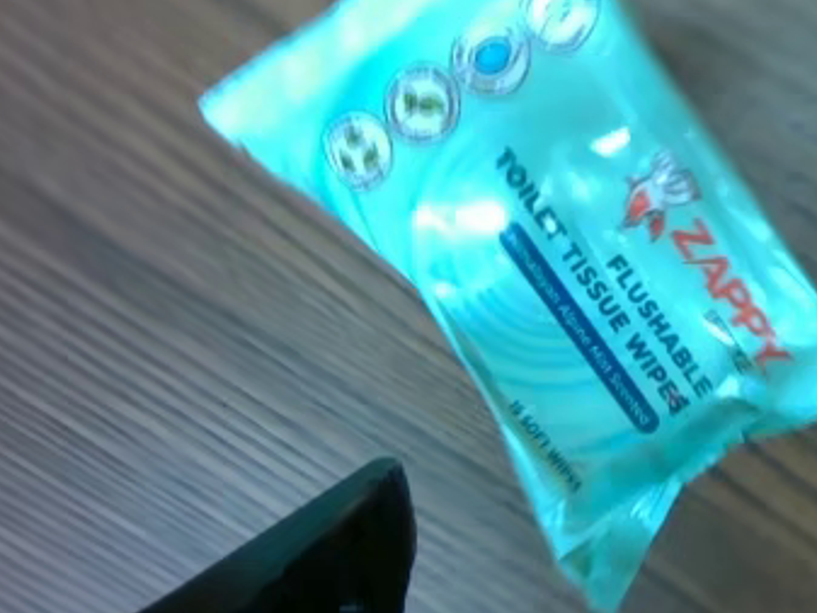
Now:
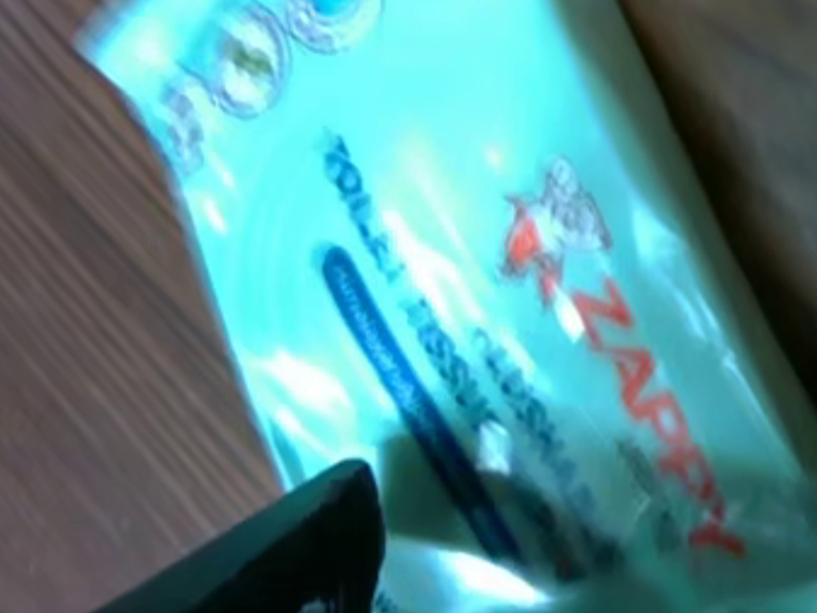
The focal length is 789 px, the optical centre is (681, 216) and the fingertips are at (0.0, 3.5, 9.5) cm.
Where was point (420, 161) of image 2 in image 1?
[566, 161]
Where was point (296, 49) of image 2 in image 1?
[465, 96]
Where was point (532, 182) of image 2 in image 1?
[643, 168]
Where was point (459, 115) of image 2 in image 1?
[593, 130]
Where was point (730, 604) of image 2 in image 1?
[787, 387]
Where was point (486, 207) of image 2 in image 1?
[612, 186]
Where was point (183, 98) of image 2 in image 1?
[352, 131]
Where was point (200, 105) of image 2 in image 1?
[373, 135]
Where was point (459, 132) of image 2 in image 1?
[593, 141]
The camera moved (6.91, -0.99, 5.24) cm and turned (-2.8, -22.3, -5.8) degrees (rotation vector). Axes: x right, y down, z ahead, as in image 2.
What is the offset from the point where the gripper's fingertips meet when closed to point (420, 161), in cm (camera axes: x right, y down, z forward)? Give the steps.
Same point in image 1: (566, 161)
Lens distortion: small
With the camera's turn undone = (566, 161) rotated by (2.8, 22.3, 5.8) degrees = (886, 124)
Disparity in x = 886 − 420 = 466 px
Pixels from centre = 886 − 681 = 205 px
Depth = (focal length × move right − pixels from centre × move ahead) / disparity = (789 × 6.91 − 205 × 5.24) / 466 = (5451.99 − 1074.2) / 466 = 4377.79 / 466 = 9.4 cm
Right of the camera = (x − centre x) × depth / focal length = (420 − 681) × 9.4 / 789 = -3.1 cm
Down from the camera = (y − centre y) × depth / focal length = (161 − 216) × 9.4 / 789 = -0.7 cm
Offset = (right, down, depth) − fingertips = (-3.1, -0.7, 9.4) − (0.0, 3.5, 9.5) = (-3.1, -4.2, -0.1) cm
Between the fingers? no
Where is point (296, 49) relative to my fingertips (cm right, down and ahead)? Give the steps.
Same point in image 1: (465, 96)
Lens distortion: small
With the camera's turn undone = (465, 96) rotated by (2.8, 22.3, 5.8) degrees = (792, 54)
Disparity in x = 792 − 296 = 496 px
Pixels from centre = 792 − 681 = 111 px
Depth = (focal length × move right − pixels from centre × move ahead) / disparity = (789 × 6.91 − 111 × 5.24) / 496 = (5451.99 − 581.64) / 496 = 4870.35 / 496 = 9.8 cm
Right of the camera = (x − centre x) × depth / focal length = (296 − 681) × 9.8 / 789 = -4.8 cm
Down from the camera = (y − centre y) × depth / focal length = (49 − 216) × 9.8 / 789 = -2.1 cm
Offset = (right, down, depth) − fingertips = (-4.8, -2.1, 9.8) − (0.0, 3.5, 9.5) = (-4.8, -5.6, 0.3) cm
Between the fingers? no
